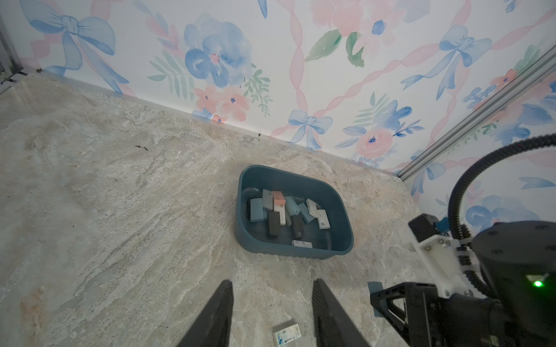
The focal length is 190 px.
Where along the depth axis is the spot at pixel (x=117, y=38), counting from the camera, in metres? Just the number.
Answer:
0.404
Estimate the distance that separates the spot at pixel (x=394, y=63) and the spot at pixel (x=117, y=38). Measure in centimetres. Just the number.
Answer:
64.6
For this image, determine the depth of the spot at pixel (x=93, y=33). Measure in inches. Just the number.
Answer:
15.5
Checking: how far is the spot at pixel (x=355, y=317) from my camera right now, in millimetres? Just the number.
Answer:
369
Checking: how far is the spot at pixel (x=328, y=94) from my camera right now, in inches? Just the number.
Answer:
21.6
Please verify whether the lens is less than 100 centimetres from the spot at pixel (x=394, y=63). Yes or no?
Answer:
Yes
